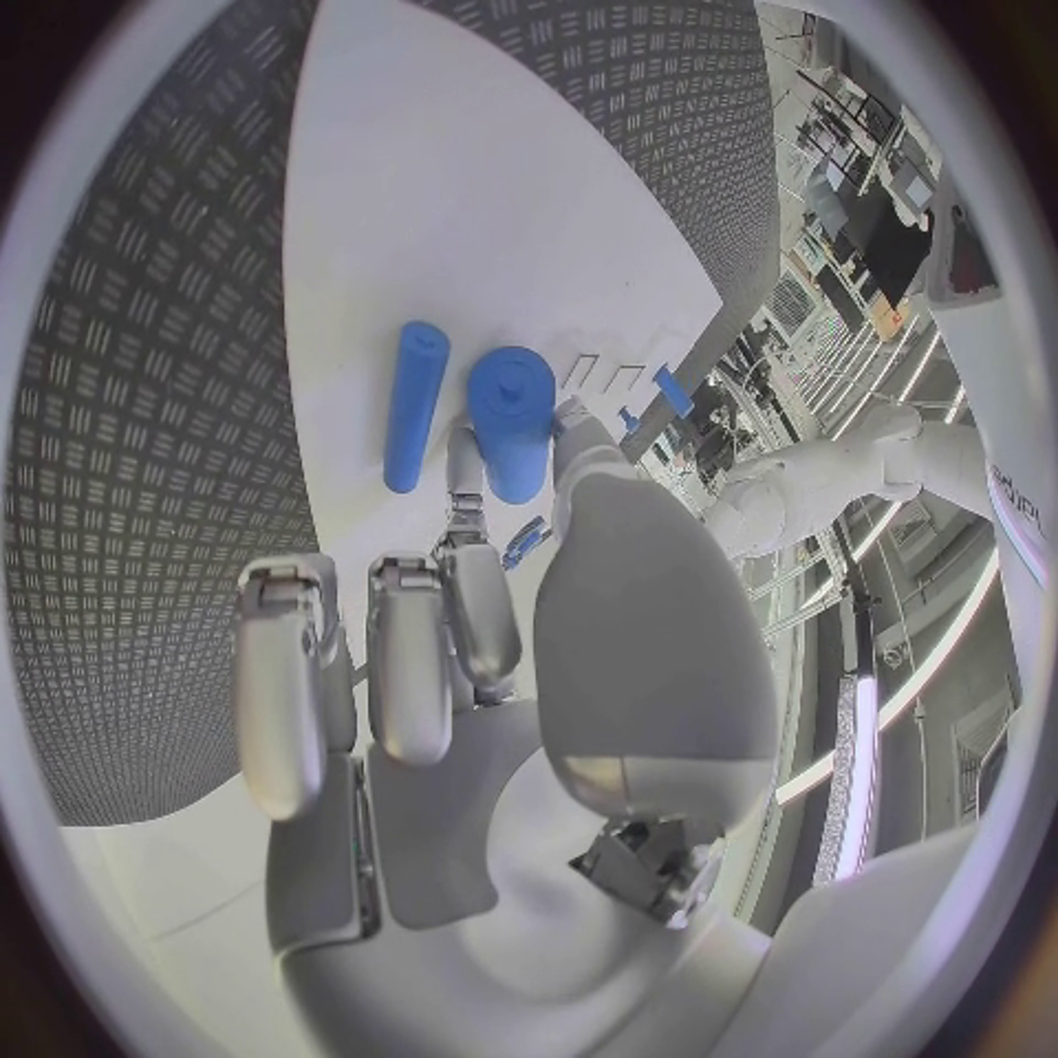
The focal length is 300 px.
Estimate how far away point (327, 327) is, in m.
0.062
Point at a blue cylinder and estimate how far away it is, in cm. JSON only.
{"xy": [424, 351], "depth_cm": 7.1}
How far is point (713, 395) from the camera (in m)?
1.473
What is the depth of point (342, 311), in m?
0.062
